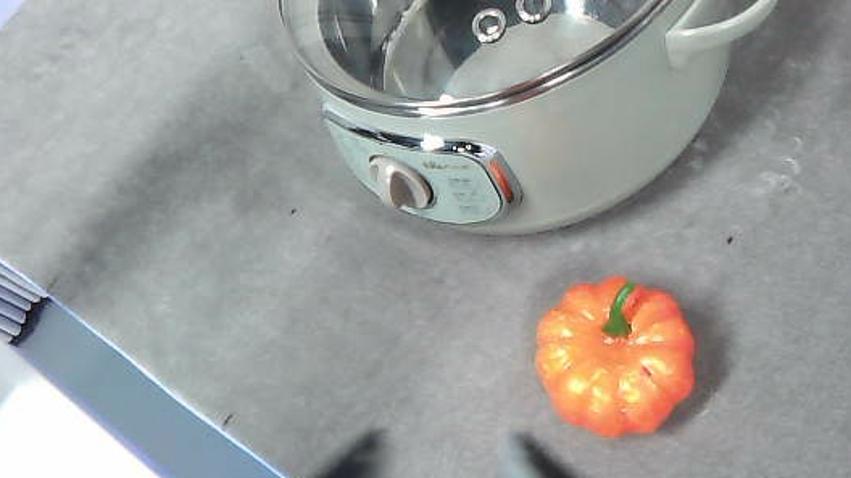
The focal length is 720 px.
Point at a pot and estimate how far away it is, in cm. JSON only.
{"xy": [595, 123], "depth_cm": 35.8}
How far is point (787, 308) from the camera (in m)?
0.39
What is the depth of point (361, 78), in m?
0.47
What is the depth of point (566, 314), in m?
0.37
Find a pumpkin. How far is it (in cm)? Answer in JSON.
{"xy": [614, 354], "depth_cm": 35.3}
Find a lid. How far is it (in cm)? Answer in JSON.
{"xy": [482, 5], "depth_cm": 51.5}
